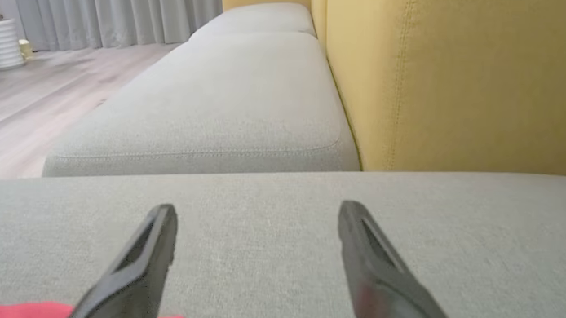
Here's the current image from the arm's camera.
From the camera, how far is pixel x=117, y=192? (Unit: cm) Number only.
45.5
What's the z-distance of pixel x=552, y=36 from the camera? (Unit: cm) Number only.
51.2
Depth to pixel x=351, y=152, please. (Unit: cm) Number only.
69.5
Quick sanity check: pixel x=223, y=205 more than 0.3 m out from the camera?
yep
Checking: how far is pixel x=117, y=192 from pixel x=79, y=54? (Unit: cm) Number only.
368.8
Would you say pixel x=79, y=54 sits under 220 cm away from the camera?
nope
